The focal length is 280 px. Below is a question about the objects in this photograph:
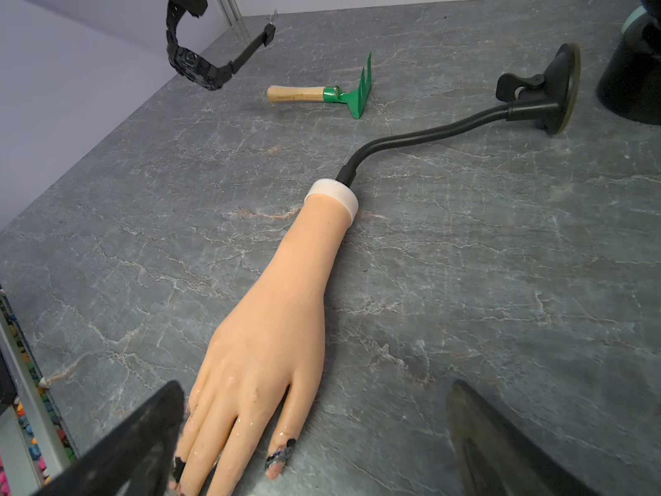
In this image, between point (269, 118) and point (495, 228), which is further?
point (269, 118)

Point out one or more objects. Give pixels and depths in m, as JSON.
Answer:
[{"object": "black watch", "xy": [193, 67], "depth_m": 0.280}]

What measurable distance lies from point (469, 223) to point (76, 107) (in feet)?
2.32

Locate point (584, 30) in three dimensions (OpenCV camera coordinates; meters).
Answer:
(0.302, -0.243, 0.346)

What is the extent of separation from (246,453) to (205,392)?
0.04 meters

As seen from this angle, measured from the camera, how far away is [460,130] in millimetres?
278

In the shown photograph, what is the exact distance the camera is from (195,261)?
0.30 meters

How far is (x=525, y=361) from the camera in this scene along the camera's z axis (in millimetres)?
192

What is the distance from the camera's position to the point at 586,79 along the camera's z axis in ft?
1.00

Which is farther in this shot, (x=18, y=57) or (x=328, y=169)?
(x=18, y=57)

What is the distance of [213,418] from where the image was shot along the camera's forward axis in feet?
0.58

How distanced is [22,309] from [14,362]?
0.241 ft

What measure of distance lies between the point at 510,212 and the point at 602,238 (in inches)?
2.36

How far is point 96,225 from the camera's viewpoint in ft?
1.24

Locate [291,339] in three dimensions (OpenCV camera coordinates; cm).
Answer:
(-2.8, 5.8, 19.0)

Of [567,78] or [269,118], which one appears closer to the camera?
[567,78]

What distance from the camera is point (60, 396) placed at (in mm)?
252

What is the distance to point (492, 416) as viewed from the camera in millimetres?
80
